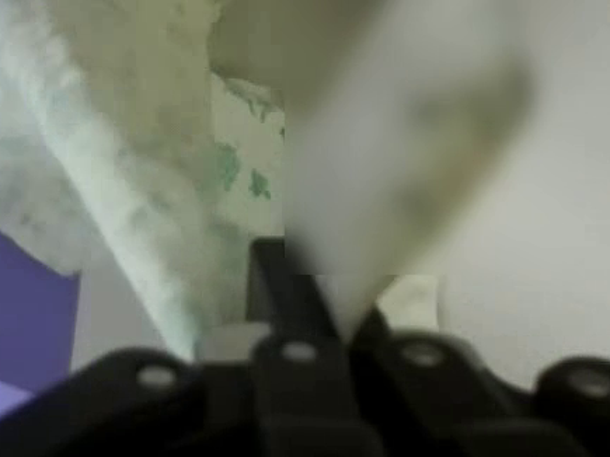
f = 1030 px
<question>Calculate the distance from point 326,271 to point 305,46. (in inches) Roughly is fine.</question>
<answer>9 inches</answer>
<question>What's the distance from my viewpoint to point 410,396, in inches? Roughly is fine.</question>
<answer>5 inches</answer>
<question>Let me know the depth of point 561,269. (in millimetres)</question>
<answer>431 millimetres</answer>
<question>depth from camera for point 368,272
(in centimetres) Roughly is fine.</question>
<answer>16 centimetres</answer>
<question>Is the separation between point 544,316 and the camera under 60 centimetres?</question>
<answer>yes</answer>
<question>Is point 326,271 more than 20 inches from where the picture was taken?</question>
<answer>no</answer>
